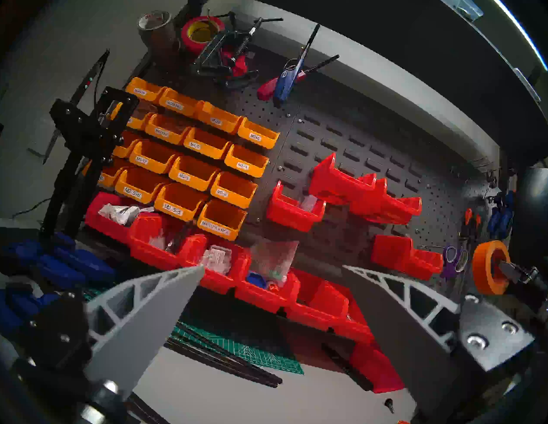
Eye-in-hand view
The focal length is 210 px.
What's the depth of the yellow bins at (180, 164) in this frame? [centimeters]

approx. 47.8 cm

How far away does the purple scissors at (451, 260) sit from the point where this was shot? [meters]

approx. 0.487 m

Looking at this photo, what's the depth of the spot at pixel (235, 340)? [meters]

approx. 0.378 m

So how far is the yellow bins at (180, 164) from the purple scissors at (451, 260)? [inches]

approx. 28.3 in

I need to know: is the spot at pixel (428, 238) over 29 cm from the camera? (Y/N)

Y

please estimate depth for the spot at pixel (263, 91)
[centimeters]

approx. 49.1 cm

